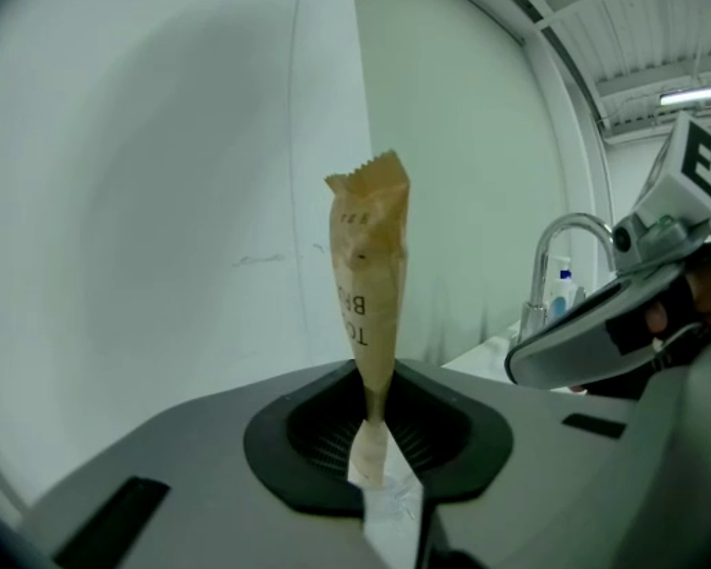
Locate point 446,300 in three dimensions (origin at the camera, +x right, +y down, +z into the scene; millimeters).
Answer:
(210, 39, 455)

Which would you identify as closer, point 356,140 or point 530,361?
point 530,361

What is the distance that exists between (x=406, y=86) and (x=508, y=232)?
0.524m

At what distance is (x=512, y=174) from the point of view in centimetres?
54.7

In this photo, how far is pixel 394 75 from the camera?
13.61 inches

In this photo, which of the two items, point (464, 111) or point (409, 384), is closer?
point (409, 384)

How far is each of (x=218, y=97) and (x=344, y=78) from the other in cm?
14.7

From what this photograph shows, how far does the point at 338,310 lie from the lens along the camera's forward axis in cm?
22.2

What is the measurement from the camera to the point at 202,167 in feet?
0.503

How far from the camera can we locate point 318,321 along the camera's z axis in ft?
0.705

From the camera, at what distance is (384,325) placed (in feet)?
0.261

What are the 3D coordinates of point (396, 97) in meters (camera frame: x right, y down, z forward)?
(0.086, -0.420, 0.356)

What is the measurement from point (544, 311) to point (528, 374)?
277mm

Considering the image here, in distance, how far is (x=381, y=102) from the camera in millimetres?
346

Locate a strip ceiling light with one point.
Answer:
(699,95)

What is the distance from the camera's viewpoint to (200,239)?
0.164 m

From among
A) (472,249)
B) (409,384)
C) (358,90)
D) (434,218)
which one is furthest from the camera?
(472,249)

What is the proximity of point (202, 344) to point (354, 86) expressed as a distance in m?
0.330
